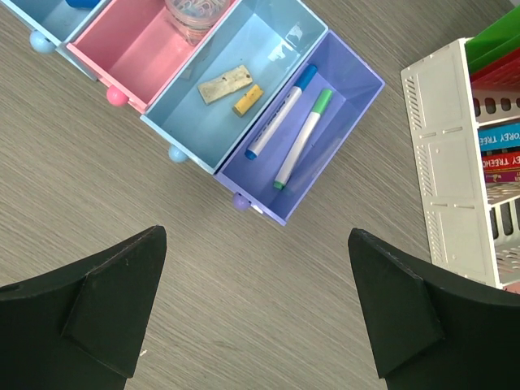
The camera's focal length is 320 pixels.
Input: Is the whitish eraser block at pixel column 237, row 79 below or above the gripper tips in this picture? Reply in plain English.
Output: In the picture, the whitish eraser block at pixel column 237, row 79 is above the gripper tips.
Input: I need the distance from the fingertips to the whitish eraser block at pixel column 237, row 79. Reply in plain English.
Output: Distance from the fingertips to the whitish eraser block at pixel column 237, row 79: 22.2cm.
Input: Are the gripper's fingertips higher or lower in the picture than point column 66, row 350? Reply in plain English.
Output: The gripper's fingertips are higher in the picture.
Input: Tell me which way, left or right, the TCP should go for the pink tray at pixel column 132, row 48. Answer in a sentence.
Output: To center on the pink tray at pixel column 132, row 48, the arm must translate left.
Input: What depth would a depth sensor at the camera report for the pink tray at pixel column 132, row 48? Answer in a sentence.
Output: The camera sees the pink tray at pixel column 132, row 48 at a depth of 31.8cm.
